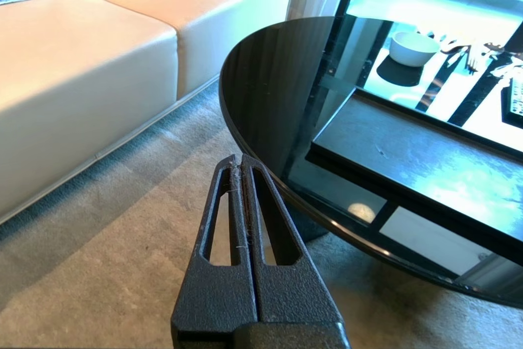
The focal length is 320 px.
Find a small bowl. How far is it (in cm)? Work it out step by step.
Pixel: (415, 47)
Edge pixels: (391, 42), (432, 55)
Span in the image = √((432 − 391)² + (55 − 42)²) = 43 px
Real span ≈ 10.4 cm
Depth = focal length × real span / span in the image = 320 × 10.4 / 43 = 77.4 cm
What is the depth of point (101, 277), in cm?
85.0
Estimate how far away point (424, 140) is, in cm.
60.4
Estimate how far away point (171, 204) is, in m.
1.062
